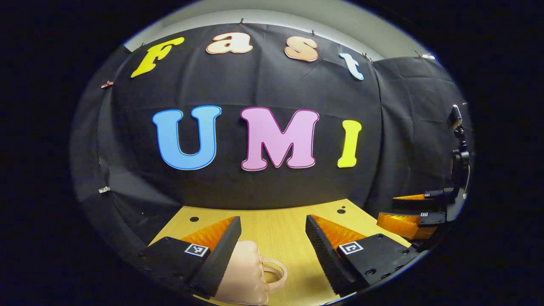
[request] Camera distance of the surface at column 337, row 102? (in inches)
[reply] ~26.0 in
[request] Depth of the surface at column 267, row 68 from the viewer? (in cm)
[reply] ~54.0 cm
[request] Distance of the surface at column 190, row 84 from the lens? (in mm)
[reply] ~468 mm
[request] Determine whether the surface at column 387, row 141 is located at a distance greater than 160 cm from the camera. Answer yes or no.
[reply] No
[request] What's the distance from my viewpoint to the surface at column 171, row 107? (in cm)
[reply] ~46.7 cm
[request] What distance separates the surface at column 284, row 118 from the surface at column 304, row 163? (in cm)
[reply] ~26.9 cm
